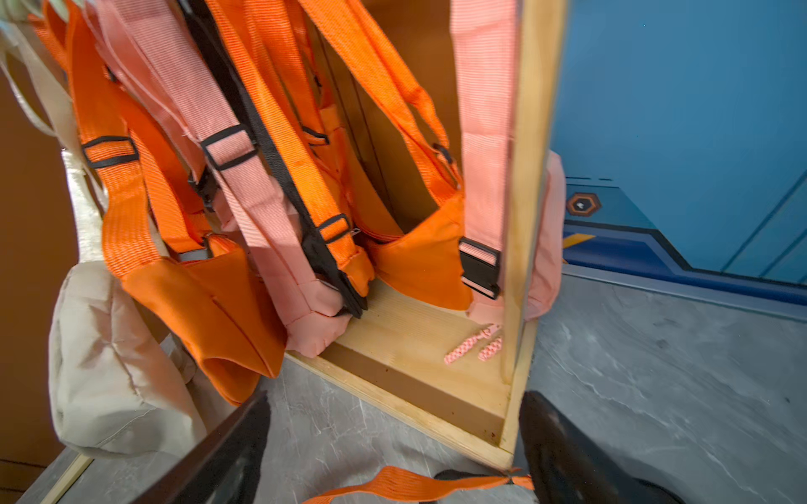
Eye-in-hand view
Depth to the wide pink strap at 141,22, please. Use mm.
218

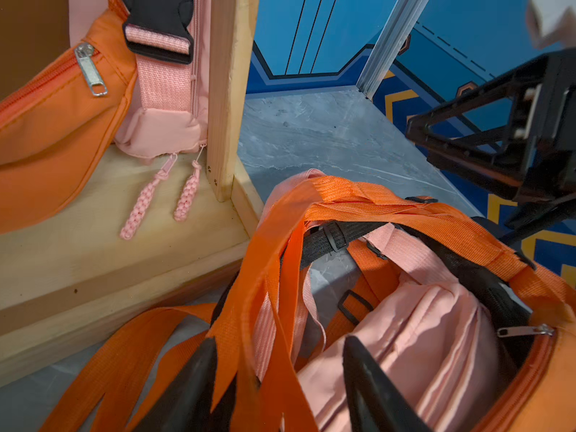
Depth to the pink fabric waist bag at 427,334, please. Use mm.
204

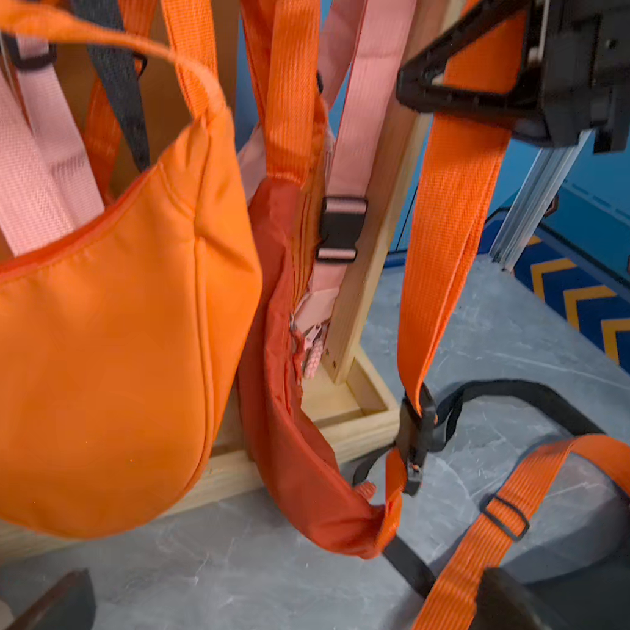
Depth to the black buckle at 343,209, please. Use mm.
377

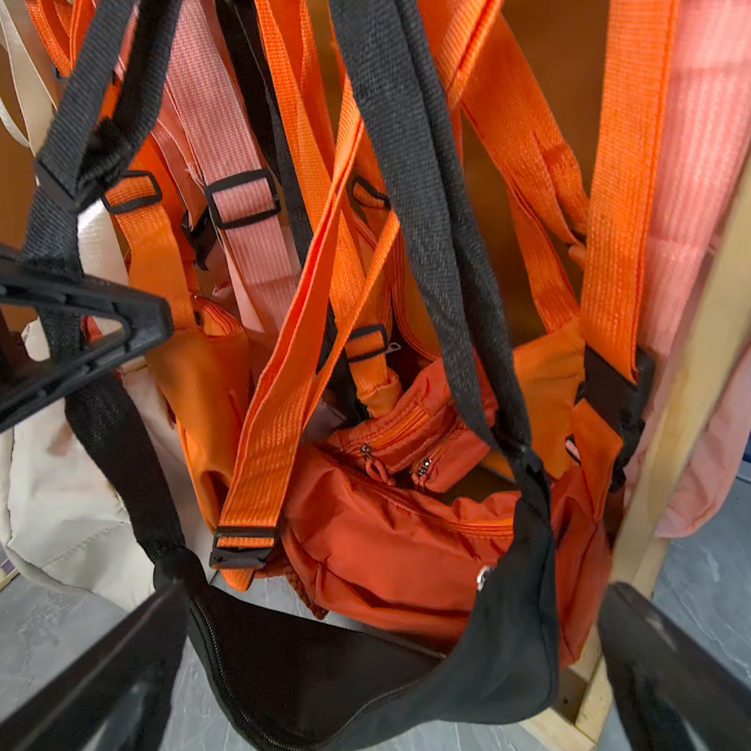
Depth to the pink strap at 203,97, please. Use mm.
250

